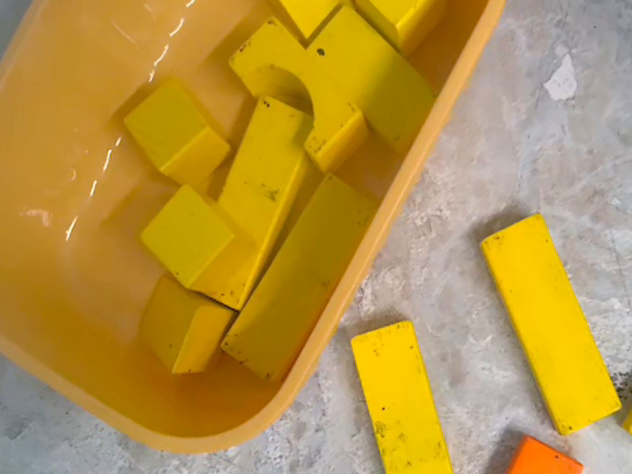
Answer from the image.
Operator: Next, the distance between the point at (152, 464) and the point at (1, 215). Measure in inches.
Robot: 4.8 in.
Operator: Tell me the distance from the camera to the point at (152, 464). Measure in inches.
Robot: 12.0 in.
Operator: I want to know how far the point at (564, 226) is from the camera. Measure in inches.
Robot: 11.0 in.
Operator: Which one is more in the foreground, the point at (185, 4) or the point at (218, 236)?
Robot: The point at (218, 236).
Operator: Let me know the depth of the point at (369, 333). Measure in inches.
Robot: 10.9 in.
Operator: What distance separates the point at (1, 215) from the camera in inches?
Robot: 11.7 in.
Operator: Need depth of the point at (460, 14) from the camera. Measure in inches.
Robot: 11.7 in.
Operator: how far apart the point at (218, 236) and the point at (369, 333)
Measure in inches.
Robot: 3.0 in.
